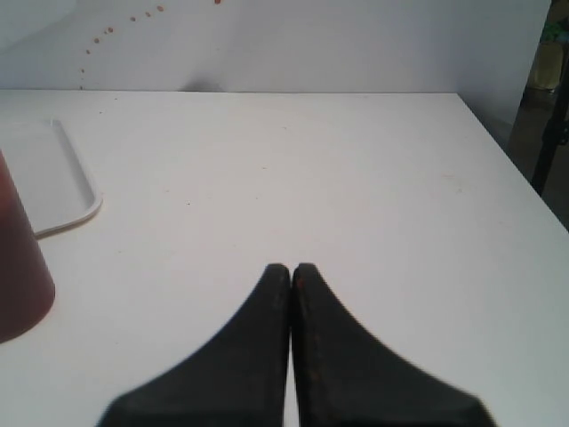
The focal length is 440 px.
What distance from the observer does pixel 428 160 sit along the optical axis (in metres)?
0.532

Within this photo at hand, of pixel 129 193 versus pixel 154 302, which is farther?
pixel 129 193

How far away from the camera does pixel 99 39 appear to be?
0.661 metres

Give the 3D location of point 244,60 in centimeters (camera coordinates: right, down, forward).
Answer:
(-6.2, -20.8, 68.3)

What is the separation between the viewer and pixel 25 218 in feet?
1.056

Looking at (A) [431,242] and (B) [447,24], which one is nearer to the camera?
(A) [431,242]

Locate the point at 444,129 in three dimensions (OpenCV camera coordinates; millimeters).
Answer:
(220, -90, 603)

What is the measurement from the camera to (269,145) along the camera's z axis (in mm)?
562

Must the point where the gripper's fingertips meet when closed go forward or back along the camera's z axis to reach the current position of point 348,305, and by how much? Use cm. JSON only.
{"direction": "forward", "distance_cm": 22.0}

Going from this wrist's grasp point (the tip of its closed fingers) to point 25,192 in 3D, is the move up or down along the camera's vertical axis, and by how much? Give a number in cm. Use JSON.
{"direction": "up", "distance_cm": 3.6}

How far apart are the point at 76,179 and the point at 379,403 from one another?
0.500m

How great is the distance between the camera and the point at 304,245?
398 millimetres

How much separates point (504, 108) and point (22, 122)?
726 mm

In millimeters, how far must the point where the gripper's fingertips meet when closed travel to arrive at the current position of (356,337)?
44

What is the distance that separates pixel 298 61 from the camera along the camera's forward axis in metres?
0.682

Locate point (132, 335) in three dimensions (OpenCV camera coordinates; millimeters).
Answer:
(-109, 101, 316)

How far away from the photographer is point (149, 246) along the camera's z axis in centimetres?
39.6

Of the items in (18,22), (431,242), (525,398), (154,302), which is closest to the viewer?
(525,398)

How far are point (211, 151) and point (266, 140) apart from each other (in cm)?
7.5

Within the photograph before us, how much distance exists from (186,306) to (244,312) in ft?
0.874

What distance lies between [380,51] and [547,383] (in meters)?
0.515

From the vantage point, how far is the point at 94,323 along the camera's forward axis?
1.067ft

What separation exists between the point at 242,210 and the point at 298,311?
1.154ft

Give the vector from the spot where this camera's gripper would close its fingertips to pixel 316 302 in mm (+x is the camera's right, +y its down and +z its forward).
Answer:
(5, -11, -27)

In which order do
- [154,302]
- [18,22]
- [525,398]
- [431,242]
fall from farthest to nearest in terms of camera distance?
[18,22] → [431,242] → [154,302] → [525,398]

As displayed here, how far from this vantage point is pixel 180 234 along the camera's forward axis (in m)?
0.412

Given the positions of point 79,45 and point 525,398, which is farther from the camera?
point 79,45
